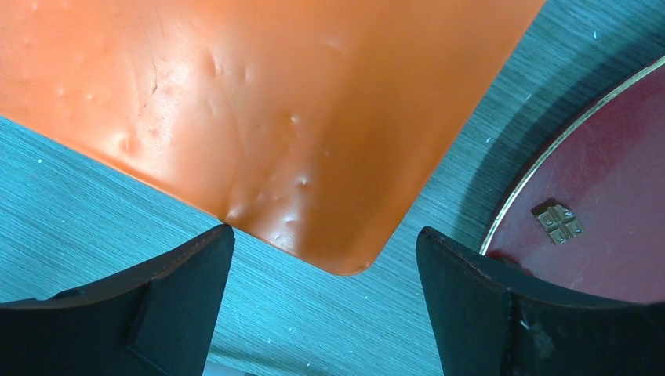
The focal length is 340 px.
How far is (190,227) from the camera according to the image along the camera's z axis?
229 mm

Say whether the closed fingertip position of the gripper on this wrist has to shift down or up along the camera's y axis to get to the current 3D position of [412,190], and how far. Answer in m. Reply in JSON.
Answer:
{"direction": "up", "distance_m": 0.019}

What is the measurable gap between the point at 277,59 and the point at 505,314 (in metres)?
0.100

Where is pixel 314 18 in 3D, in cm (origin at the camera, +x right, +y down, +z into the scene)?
(-0.4, -5.6, 10.9)

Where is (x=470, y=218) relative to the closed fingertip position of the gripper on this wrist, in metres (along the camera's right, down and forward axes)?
(0.085, -0.003, 0.044)

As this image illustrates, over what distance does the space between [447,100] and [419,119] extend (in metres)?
0.011

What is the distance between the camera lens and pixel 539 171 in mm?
174

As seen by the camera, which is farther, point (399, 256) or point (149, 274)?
point (399, 256)

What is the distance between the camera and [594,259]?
18.6 centimetres

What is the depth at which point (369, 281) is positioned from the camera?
0.220 metres

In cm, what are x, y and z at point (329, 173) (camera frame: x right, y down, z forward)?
(0.1, -0.7, 12.4)

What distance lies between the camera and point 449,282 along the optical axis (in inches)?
4.28

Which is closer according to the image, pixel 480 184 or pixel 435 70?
pixel 435 70

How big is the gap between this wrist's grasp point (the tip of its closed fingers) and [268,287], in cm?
10.6

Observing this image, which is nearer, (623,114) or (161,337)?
(161,337)

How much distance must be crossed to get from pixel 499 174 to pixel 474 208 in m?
0.023

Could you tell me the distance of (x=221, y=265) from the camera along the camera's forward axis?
5.30 inches

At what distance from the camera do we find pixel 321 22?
109 millimetres

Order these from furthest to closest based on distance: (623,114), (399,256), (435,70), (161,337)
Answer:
(399,256), (623,114), (435,70), (161,337)

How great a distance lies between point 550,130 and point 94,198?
285 mm

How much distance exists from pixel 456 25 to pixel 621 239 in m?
0.159

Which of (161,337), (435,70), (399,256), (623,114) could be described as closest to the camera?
(161,337)

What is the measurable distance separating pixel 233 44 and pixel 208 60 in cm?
1.0

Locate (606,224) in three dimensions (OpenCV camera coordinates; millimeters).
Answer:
(148, 17, 178)

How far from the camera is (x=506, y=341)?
0.075m

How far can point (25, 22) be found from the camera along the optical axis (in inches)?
4.72

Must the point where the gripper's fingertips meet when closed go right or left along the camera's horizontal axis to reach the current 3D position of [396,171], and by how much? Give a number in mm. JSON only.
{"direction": "right", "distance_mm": 27}
